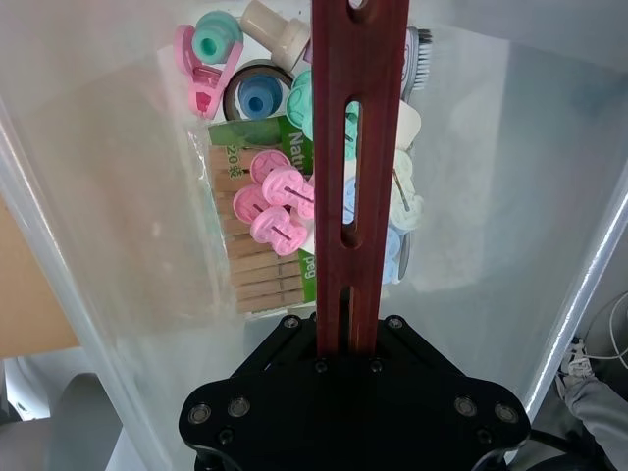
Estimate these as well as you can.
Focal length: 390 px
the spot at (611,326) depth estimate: 50.6 inches
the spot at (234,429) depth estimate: 4.1 inches
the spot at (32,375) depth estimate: 23.2 inches
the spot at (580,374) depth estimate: 51.5 inches
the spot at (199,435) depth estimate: 4.0 inches
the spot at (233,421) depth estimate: 4.2 inches
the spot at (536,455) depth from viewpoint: 58.2 inches
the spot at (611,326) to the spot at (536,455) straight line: 23.5 inches
